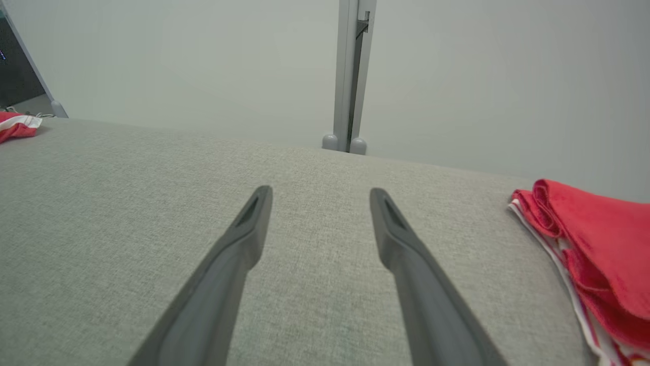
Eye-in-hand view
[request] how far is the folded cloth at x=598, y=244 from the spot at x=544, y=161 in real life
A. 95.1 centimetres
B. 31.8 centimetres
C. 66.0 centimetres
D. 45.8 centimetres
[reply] D. 45.8 centimetres
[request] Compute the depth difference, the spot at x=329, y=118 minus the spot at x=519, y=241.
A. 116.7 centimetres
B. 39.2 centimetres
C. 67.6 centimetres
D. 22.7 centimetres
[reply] B. 39.2 centimetres
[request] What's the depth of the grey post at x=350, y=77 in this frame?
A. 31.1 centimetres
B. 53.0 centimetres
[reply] B. 53.0 centimetres
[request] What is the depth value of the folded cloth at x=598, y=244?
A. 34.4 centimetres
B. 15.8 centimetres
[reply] B. 15.8 centimetres
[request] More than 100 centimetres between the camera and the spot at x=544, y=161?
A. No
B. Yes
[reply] A. No
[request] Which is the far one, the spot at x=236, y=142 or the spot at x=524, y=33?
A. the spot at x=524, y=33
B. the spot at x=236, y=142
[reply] A. the spot at x=524, y=33
